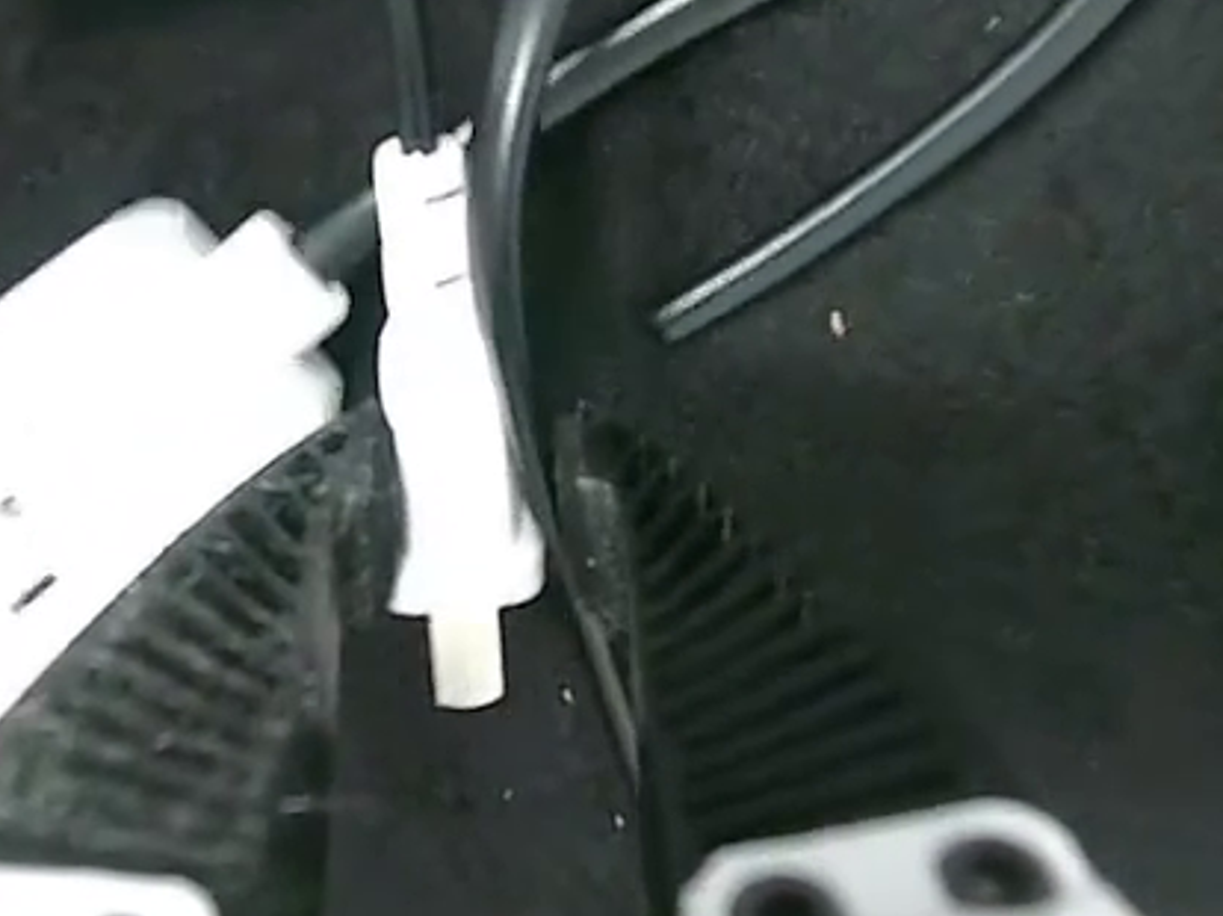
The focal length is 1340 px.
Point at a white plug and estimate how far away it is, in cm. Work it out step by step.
Pixel: (474, 542)
Opposite edges: (442, 140), (473, 706)
Span in pixels = sqrt((473 - 442)**2 + (706 - 140)**2) = 567 px
True span ~ 5.2 cm
Depth = focal length * true span / span in pixels = 1340 * 5.2 / 567 = 12.3 cm
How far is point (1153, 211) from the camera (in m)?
0.126
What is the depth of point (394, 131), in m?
0.124
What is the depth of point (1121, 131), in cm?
12.4
